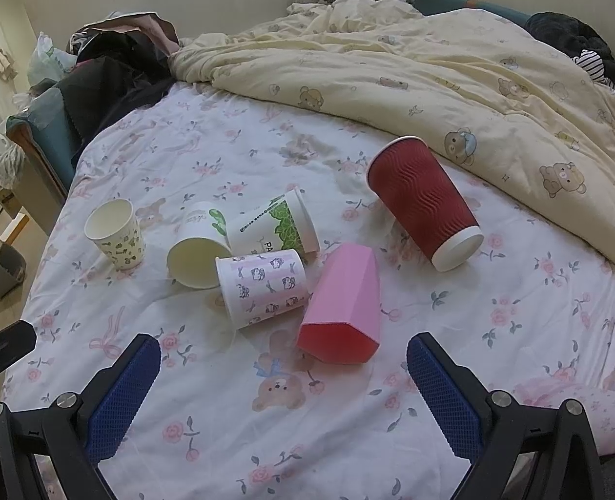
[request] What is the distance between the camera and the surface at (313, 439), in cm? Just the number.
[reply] 18.7
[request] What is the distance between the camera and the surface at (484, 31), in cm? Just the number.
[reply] 51.7
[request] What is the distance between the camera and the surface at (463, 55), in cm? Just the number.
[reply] 49.8
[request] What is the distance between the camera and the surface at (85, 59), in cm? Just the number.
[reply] 75.8
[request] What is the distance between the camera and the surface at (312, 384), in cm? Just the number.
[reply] 23.1
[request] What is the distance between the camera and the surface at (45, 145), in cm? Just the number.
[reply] 41.8
